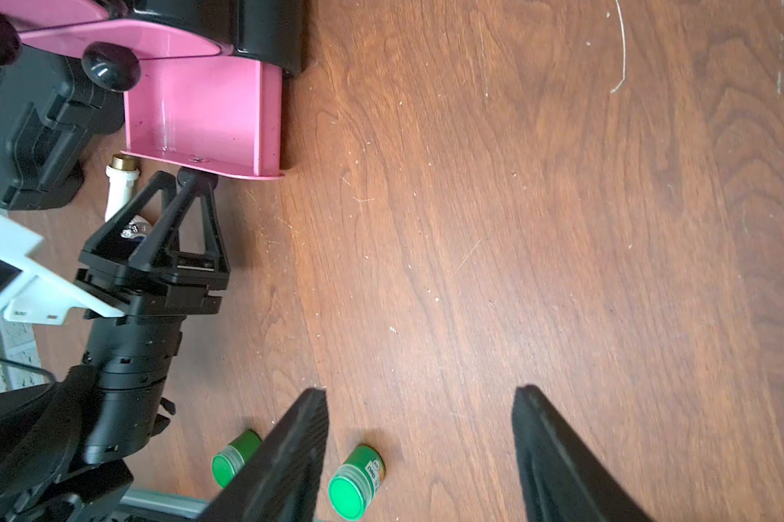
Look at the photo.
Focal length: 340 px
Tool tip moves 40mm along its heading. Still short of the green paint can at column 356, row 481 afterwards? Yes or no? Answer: Yes.
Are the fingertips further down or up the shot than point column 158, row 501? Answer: Up.
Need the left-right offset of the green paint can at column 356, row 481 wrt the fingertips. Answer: Left 5.3cm.
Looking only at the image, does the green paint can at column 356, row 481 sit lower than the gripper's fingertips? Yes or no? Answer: Yes.
